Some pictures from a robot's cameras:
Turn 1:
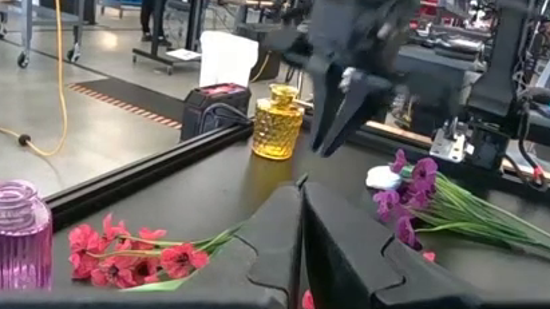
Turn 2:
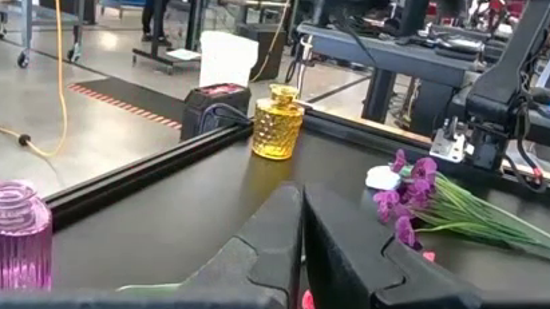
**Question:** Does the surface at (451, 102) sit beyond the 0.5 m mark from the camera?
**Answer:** yes

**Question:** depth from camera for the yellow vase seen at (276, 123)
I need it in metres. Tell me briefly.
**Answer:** The camera is 0.620 m from the yellow vase seen at (276, 123).

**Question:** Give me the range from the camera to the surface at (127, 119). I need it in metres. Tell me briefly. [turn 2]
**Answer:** 2.969 m or so.

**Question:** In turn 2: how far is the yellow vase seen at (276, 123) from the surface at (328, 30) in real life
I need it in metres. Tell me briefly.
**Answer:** About 0.621 m apart.

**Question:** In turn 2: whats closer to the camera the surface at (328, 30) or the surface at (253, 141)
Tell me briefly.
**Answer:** The surface at (253, 141) sits closer.

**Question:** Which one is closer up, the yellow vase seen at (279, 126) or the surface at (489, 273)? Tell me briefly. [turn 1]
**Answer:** It looks like the surface at (489, 273) is nearer.

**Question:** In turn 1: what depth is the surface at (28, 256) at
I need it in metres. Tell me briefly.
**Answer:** 0.287 m from the camera.

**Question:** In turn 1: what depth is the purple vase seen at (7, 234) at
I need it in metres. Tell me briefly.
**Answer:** Close to 0.275 m.

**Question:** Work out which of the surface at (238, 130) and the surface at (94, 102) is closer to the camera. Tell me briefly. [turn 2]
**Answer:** That's the surface at (238, 130).

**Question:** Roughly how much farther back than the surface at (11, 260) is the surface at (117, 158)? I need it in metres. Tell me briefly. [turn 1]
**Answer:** Depth difference is 2.140 m.

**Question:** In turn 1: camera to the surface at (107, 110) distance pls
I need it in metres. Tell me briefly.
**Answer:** I'd estimate 3.060 m.

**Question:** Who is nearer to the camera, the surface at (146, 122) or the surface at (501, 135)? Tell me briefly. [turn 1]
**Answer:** The surface at (501, 135) is the nearer one.

